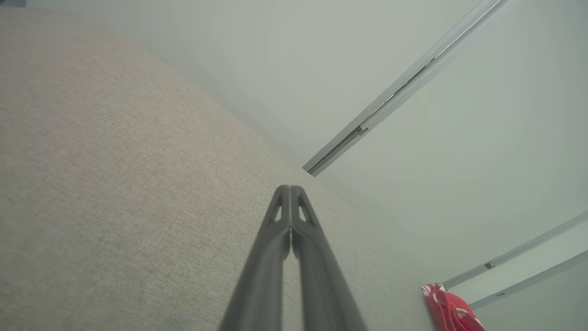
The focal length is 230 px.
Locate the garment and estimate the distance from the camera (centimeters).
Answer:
[452,311], 42.0 centimeters

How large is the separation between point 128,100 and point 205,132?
0.10 metres

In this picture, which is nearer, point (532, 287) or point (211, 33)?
point (211, 33)

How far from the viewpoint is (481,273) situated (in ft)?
3.43

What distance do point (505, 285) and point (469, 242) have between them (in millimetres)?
294

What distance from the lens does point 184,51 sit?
1.984ft

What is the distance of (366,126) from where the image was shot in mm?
681

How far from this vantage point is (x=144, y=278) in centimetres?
15.6

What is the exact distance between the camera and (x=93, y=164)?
182 mm

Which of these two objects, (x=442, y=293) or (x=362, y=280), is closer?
(x=362, y=280)

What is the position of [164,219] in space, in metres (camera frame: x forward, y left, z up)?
(0.194, 0.110, -0.051)

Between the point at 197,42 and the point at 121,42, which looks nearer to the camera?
the point at 121,42

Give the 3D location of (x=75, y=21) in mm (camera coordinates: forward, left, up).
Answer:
(293, 300, 190)

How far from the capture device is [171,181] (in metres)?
0.22

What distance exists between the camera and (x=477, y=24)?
508mm

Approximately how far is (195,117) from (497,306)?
1.42 meters

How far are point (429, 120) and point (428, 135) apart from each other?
0.05m

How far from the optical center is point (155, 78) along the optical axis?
33.3 centimetres
